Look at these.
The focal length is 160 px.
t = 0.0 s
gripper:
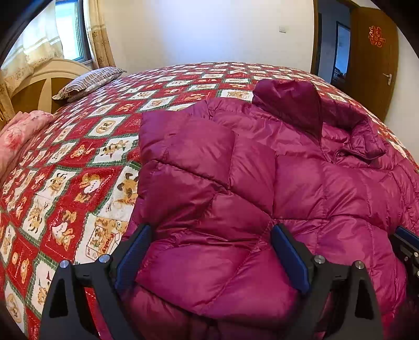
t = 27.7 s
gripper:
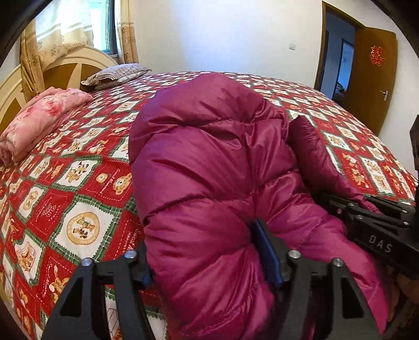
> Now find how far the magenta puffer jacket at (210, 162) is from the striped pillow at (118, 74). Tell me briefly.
134 centimetres
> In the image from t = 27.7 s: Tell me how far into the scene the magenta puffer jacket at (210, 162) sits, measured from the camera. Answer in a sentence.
The camera is 11 centimetres from the magenta puffer jacket at (210, 162).
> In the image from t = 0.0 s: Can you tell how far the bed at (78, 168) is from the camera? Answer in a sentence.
It's about 21 centimetres away.
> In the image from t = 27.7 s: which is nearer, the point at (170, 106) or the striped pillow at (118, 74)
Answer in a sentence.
The closer one is the point at (170, 106).
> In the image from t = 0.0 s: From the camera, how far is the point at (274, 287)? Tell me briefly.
Close to 7 centimetres.
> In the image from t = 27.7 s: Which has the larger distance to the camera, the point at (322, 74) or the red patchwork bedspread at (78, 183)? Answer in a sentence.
The point at (322, 74), it's more distant.
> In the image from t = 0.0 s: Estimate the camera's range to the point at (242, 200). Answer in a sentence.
I'd say 11 centimetres.
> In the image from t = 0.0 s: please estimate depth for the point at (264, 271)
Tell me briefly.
8 centimetres or so.
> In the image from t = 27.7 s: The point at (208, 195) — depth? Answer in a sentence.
I'd say 10 centimetres.
